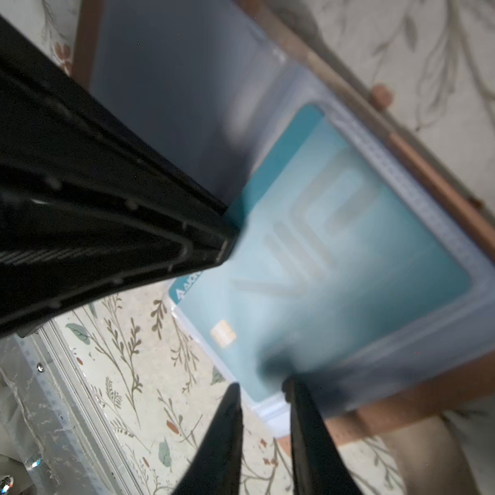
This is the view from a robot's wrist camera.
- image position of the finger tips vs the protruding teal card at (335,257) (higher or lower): lower
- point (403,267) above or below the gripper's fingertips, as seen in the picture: above
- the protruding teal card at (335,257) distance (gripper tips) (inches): 2.1
